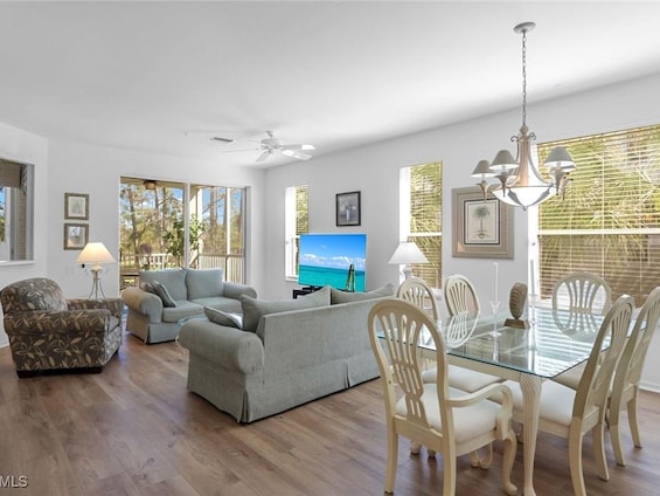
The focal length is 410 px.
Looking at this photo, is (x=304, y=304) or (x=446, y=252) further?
(x=446, y=252)

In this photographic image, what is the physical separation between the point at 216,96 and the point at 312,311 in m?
2.31

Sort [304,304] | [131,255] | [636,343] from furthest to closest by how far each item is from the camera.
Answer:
[131,255]
[304,304]
[636,343]

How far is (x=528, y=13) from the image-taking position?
2.58m

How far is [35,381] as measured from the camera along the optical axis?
3730 millimetres

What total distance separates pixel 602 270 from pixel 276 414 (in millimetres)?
3301

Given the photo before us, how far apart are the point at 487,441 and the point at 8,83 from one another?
4.65 m

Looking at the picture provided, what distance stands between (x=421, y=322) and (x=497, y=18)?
2.08 meters

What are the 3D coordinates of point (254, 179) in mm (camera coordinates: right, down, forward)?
(-1472, -1321, 7888)

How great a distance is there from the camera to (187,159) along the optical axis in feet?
22.9

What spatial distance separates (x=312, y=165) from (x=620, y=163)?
174 inches

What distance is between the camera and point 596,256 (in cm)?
401

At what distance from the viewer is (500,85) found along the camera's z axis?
3.78m

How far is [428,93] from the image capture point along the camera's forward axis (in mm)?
3932

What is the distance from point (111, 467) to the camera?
2.36 metres

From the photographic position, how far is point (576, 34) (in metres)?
2.85

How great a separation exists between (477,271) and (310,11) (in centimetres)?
340

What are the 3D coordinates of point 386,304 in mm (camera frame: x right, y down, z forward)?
(260, 264, 1910)

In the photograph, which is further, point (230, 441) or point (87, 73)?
point (87, 73)

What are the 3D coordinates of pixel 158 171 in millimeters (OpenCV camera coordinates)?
(-2816, -1253, 6647)

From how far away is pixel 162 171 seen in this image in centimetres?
670

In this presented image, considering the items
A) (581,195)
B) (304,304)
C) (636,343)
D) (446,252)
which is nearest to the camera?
(636,343)

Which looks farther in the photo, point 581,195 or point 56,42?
point 581,195
